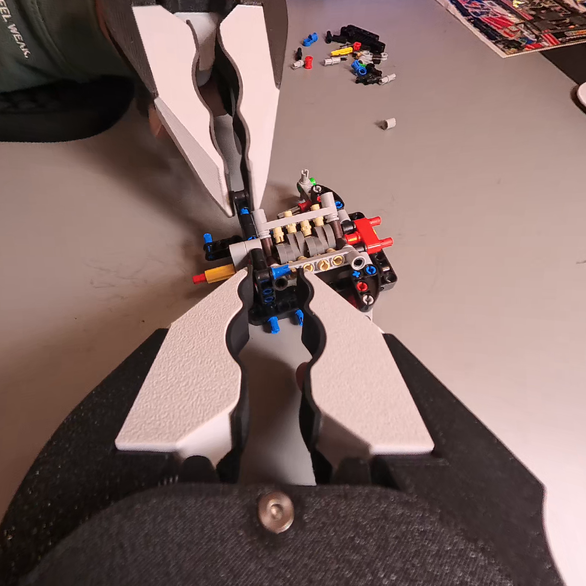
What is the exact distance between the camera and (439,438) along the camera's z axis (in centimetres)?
6.6

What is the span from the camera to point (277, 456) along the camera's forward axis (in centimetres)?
14.2

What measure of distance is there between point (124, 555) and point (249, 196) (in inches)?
6.03

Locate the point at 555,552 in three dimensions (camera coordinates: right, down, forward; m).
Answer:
(0.109, 0.108, 0.130)

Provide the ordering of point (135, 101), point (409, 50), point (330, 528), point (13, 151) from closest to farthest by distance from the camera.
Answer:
1. point (330, 528)
2. point (13, 151)
3. point (135, 101)
4. point (409, 50)

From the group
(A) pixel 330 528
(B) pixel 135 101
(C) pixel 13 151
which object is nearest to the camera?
(A) pixel 330 528

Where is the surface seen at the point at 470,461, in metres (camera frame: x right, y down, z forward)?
(0.035, 0.034, 0.062)

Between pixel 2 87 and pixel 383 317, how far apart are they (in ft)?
1.12

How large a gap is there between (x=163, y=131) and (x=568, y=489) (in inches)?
13.36

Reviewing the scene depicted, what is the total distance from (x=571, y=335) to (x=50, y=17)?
1.270ft

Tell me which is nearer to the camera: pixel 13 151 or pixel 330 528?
pixel 330 528

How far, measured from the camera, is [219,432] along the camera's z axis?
6.7 centimetres

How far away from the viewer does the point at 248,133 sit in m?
0.16

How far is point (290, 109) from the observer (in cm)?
27.1

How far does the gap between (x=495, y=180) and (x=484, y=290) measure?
0.10m

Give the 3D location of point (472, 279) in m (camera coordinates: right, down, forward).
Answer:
(0.110, -0.008, 0.193)

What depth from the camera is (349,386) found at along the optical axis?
7.7 centimetres

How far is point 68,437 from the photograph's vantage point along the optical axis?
0.200 feet

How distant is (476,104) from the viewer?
0.28 meters

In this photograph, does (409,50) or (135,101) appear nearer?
(135,101)

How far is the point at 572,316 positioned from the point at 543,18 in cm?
38.1

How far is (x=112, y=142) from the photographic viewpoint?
0.25 metres
